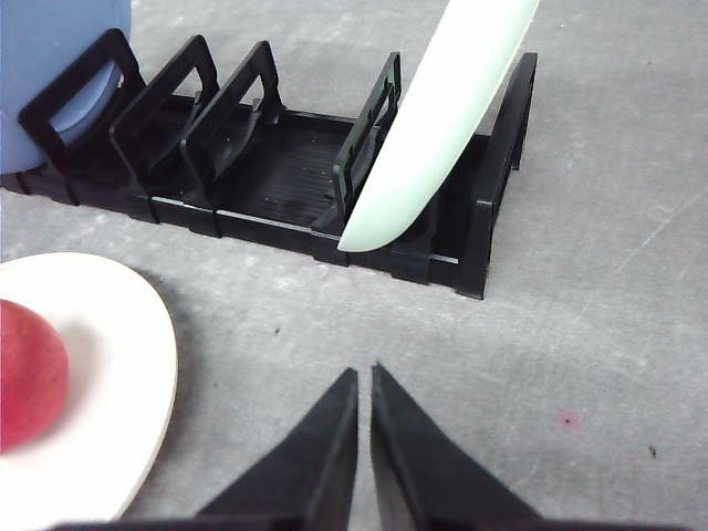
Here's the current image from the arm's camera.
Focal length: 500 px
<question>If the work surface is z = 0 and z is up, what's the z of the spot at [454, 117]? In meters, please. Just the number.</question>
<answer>0.134</answer>
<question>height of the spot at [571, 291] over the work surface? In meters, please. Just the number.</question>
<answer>0.000</answer>
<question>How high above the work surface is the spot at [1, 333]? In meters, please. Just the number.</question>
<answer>0.062</answer>
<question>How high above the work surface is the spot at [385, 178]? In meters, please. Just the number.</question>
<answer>0.118</answer>
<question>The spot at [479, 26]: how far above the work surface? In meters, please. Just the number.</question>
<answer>0.160</answer>
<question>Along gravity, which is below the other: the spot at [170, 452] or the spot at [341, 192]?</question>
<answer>spot at [170, 452]</answer>
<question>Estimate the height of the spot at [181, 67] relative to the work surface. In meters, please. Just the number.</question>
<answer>0.071</answer>
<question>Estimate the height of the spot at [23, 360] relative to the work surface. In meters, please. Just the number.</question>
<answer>0.053</answer>
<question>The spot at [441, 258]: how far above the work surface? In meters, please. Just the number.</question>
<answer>0.022</answer>
